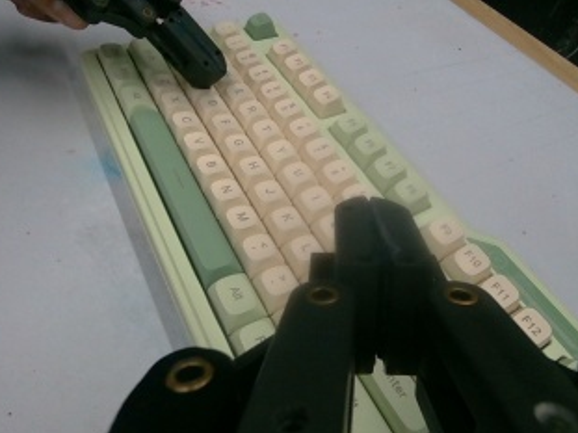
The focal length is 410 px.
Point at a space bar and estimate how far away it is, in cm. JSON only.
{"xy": [212, 255], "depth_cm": 17.7}
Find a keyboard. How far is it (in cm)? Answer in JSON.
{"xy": [244, 153], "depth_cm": 21.7}
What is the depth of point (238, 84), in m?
0.251
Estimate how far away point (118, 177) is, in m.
0.228
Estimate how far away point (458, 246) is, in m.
0.193
